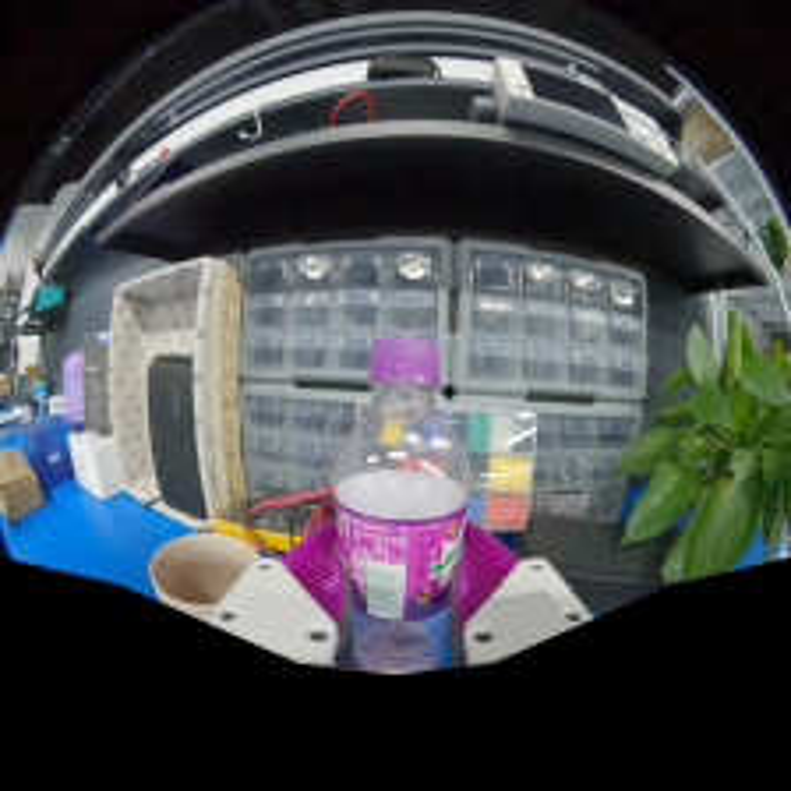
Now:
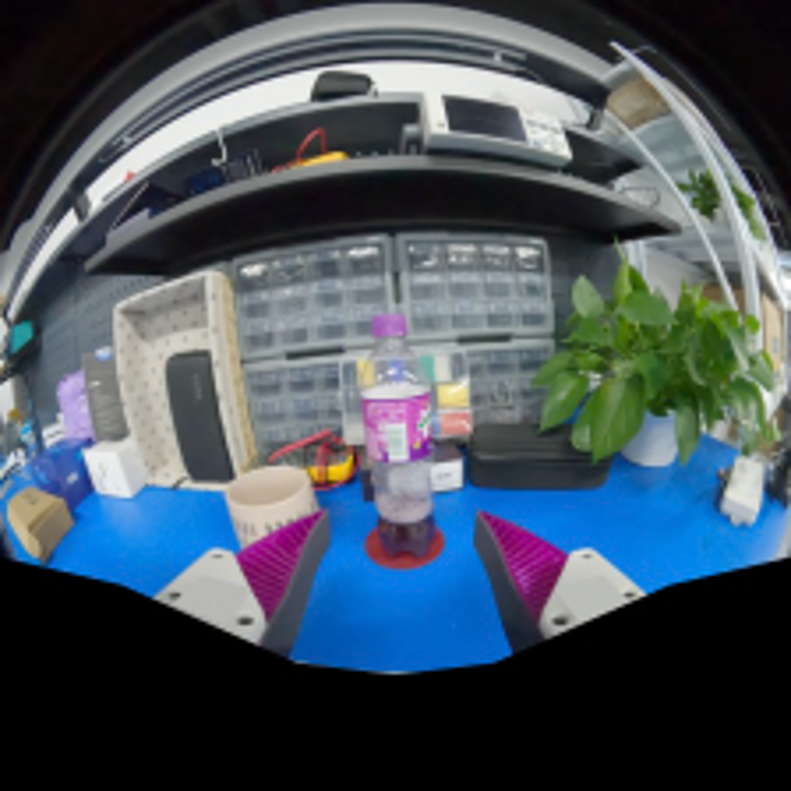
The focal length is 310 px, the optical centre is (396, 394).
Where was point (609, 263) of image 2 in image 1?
[694, 317]
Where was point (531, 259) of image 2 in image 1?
[627, 297]
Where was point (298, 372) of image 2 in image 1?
[307, 406]
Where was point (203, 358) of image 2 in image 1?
[186, 366]
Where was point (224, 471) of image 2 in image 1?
[197, 507]
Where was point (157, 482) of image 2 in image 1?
[133, 492]
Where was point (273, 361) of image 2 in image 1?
[278, 386]
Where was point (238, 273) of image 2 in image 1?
[253, 268]
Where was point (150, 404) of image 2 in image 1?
[141, 405]
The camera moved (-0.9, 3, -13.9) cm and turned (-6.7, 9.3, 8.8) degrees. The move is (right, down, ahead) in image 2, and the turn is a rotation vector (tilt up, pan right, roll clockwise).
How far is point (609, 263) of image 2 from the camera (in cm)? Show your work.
Same point in image 1: (694, 317)
Lens distortion: too large to triangulate
Depth ≈ 63.1 cm
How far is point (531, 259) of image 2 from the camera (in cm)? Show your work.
Same point in image 1: (627, 297)
Lens distortion: too large to triangulate
Depth ≈ 47.1 cm
